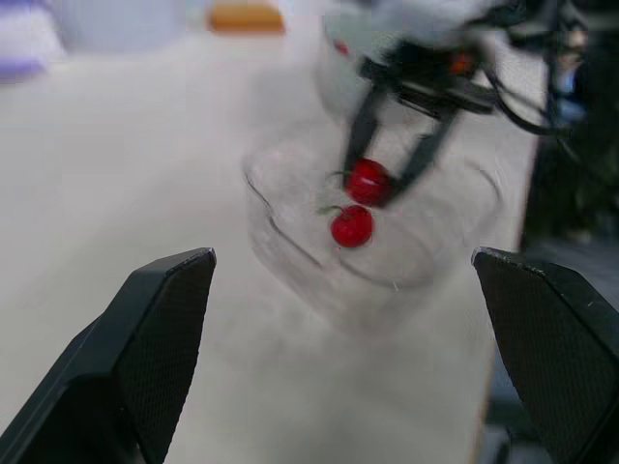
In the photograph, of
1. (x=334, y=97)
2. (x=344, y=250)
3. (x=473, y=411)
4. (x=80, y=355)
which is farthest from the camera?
(x=334, y=97)

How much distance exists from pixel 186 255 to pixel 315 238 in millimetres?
223

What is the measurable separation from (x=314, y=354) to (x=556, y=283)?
0.192 meters

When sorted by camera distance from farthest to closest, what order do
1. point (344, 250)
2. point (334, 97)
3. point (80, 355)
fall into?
point (334, 97) → point (344, 250) → point (80, 355)

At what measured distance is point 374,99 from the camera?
0.799 ft

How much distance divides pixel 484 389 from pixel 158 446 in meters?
0.236

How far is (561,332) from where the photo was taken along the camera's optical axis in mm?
67

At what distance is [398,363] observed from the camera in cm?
24.8

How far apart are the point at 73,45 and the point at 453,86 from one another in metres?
0.503

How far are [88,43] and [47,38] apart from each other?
0.044 m

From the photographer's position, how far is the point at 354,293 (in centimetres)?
28.0

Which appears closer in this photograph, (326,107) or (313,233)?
(313,233)

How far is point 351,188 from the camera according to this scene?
10.53 inches

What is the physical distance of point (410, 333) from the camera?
264 mm

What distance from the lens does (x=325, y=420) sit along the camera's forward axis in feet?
0.714

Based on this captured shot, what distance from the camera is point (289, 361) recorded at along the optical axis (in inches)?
9.47

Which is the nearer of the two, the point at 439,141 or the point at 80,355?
the point at 80,355

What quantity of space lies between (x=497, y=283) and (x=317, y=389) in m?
0.167

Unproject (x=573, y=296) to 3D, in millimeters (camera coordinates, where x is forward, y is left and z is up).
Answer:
(68, -48, -12)

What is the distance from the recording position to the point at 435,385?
0.241m

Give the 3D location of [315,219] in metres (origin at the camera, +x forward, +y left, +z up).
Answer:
(0.323, -0.005, 0.009)

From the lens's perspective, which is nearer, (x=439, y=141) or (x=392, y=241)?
(x=439, y=141)

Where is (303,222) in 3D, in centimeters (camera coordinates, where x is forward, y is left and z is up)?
(31.9, 0.5, 0.7)
